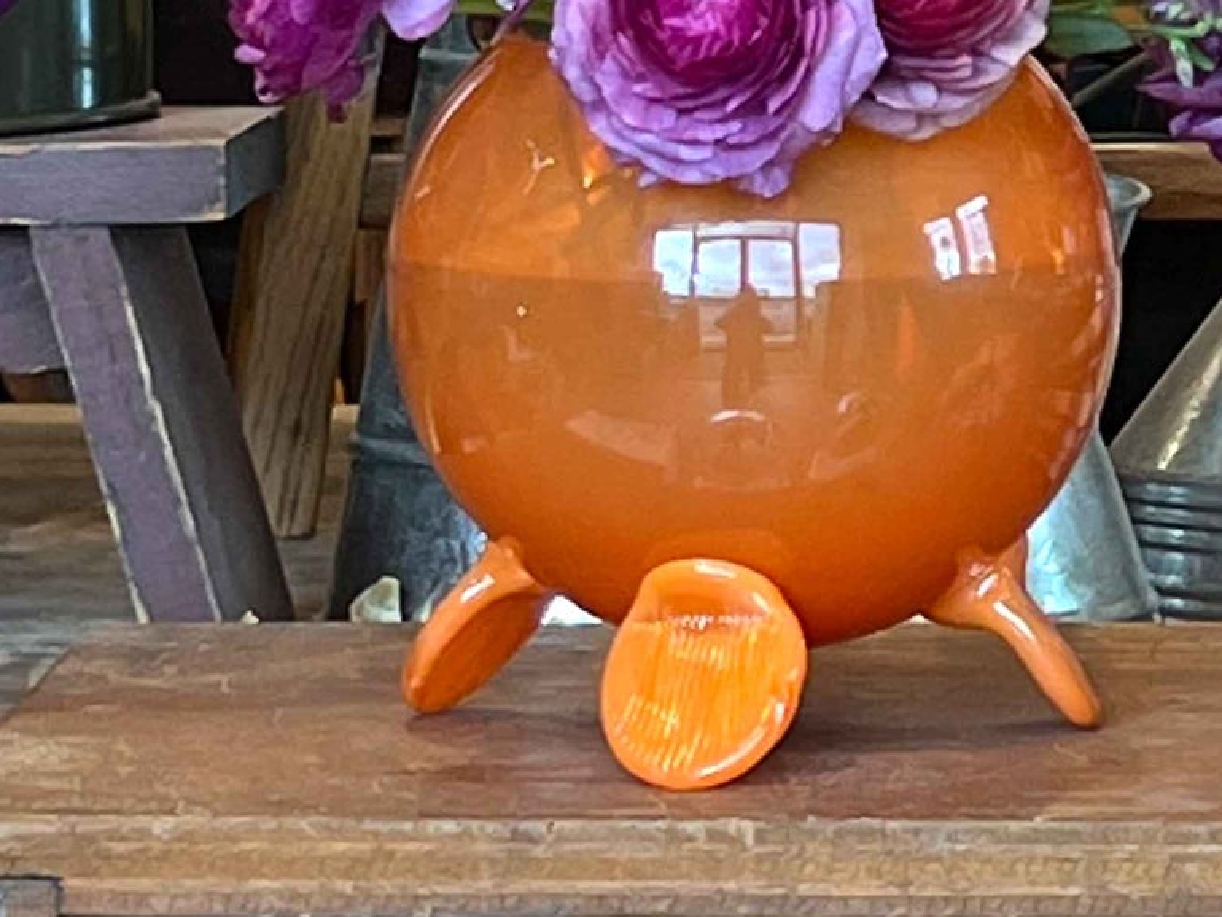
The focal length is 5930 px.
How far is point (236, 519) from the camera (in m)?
1.459
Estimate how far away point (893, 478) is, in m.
1.275
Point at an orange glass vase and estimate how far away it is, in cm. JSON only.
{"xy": [742, 398], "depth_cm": 126.5}
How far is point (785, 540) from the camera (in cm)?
127.4
